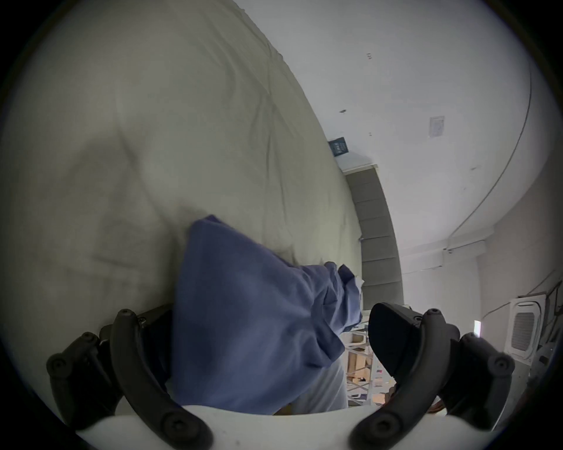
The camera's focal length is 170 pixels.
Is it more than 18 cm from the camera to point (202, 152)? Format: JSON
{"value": false}
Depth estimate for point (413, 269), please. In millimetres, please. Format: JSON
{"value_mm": 2437}
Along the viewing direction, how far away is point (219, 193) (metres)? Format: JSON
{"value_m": 0.150}
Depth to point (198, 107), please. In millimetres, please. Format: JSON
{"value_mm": 134}
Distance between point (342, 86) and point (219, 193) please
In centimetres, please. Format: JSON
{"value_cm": 116.5}
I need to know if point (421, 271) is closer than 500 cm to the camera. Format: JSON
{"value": true}
